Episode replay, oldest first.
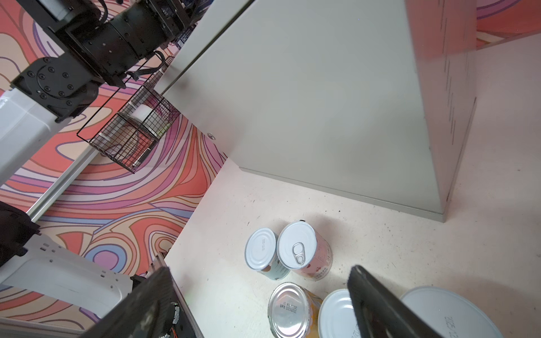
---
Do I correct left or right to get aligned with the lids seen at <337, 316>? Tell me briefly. Easy: right.
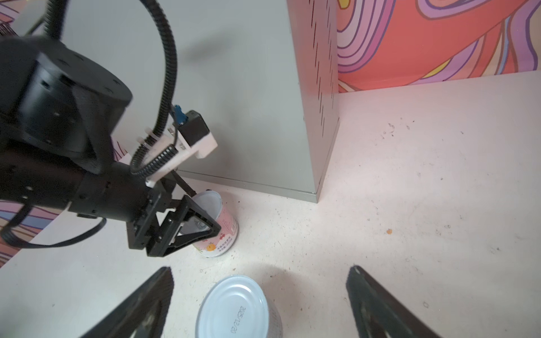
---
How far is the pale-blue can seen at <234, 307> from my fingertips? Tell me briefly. 12.5cm in a straight line.
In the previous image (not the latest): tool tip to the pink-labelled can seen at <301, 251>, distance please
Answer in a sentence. The fingertips are 23.0cm from the pink-labelled can seen at <301, 251>.
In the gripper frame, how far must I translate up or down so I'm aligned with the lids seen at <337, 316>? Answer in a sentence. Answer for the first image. Offset is 16.2cm down.
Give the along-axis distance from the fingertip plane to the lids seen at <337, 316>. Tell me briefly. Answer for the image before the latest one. 6.4cm or so.
